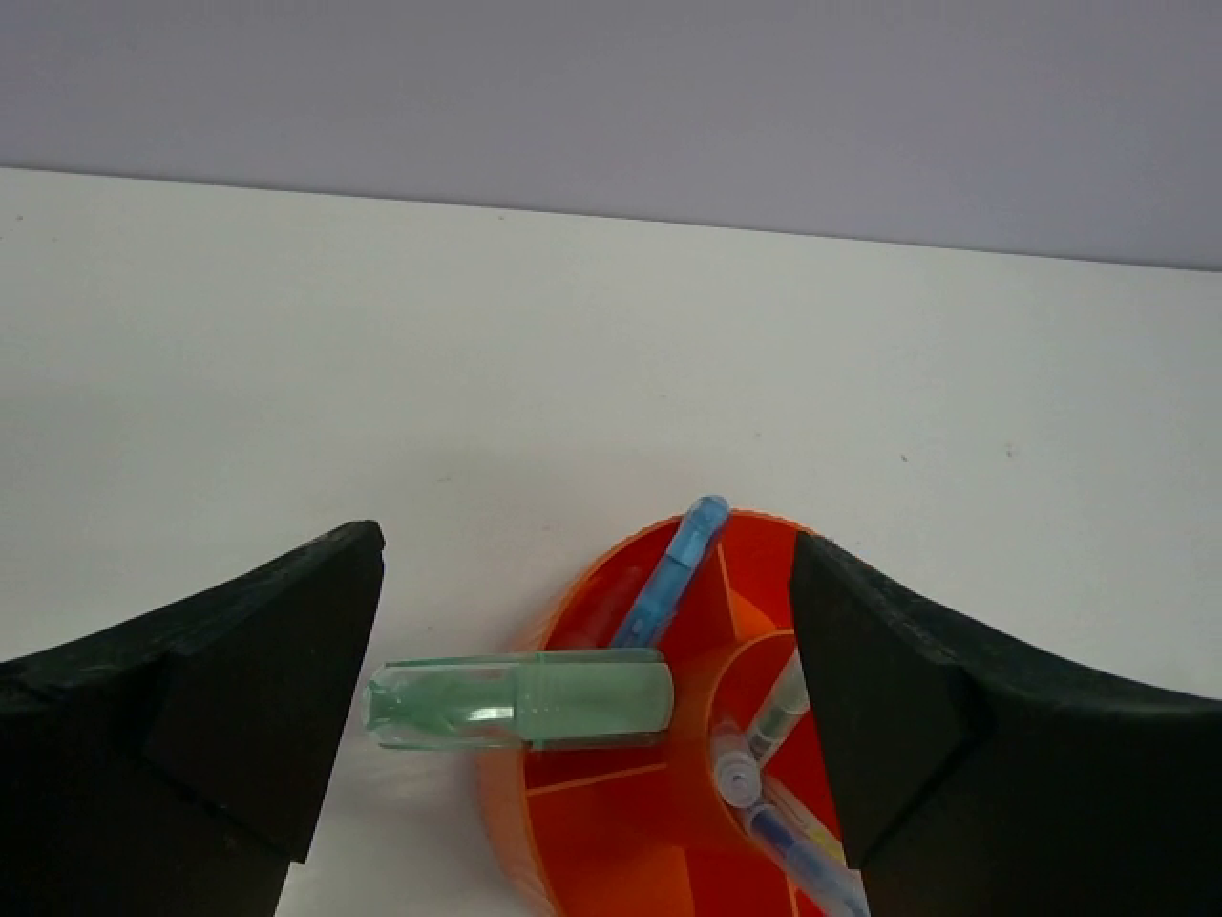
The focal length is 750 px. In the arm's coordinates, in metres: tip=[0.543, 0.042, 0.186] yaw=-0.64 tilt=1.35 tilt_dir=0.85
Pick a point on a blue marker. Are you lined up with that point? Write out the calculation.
Blue marker: at (652, 616)
Going straight down, the gripper lands at: (453, 685)
Error right in the picture ≈ 0.046 m
Error up in the picture ≈ 0.010 m
Picture right, in the arm's axes = (cos(yaw), sin(yaw)) = (cos(-0.64), sin(-0.64)) = (0.802, -0.597)
Picture up, in the arm's axes = (-sin(yaw), cos(yaw)) = (0.597, 0.802)
Move = error right × picture right + error up × picture up = 0.046 × (0.802, -0.597) + 0.010 × (0.597, 0.802) = (0.043, -0.019) m
Goal = tip + move = (0.543, 0.042) + (0.043, -0.019) = (0.586, 0.023) m
Distance to move = √(0.043² + (-0.019)²) = 0.047 m
Lined up (within 0.02 m)? 0.047 ≥ 0.02, so no
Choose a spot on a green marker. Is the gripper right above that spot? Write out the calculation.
Green marker: at (583, 698)
Going straight down, the gripper lands at: (453, 685)
Error right in the picture ≈ 0.020 m
Error up in the picture ≈ -0.019 m
Picture right, in the arm's axes = (cos(yaw), sin(yaw)) = (cos(-0.64), sin(-0.64)) = (0.802, -0.597)
Picture up, in the arm's axes = (-sin(yaw), cos(yaw)) = (0.597, 0.802)
Move = error right × picture right + error up × picture up = 0.020 × (0.802, -0.597) + (-0.019) × (0.597, 0.802) = (0.005, -0.027) m
Goal = tip + move = (0.543, 0.042) + (0.005, -0.027) = (0.548, 0.015) m
Distance to move = √(0.005² + (-0.027)²) = 0.027 m
Lined up (within 0.02 m)? 0.027 ≥ 0.02, so no
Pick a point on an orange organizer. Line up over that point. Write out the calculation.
Orange organizer: at (617, 831)
Going straight down, the gripper lands at: (453, 685)
Error right in the picture ≈ 0.062 m
Error up in the picture ≈ -0.051 m
Picture right, in the arm's axes = (cos(yaw), sin(yaw)) = (cos(-0.64), sin(-0.64)) = (0.802, -0.597)
Picture up, in the arm's axes = (-sin(yaw), cos(yaw)) = (0.597, 0.802)
Move = error right × picture right + error up × picture up = 0.062 × (0.802, -0.597) + (-0.051) × (0.597, 0.802) = (0.019, -0.078) m
Goal = tip + move = (0.543, 0.042) + (0.019, -0.078) = (0.562, -0.036) m
Distance to move = √(0.019² + (-0.078)²) = 0.080 m
Lined up already (within 0.02 m)? 0.080 ≥ 0.02, so no
